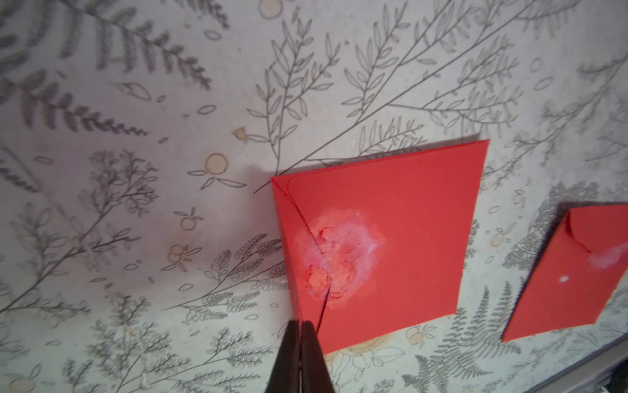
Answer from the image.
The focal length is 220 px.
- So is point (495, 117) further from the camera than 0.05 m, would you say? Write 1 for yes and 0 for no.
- 1
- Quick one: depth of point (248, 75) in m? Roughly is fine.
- 0.08 m
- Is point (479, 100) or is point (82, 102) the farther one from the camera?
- point (479, 100)
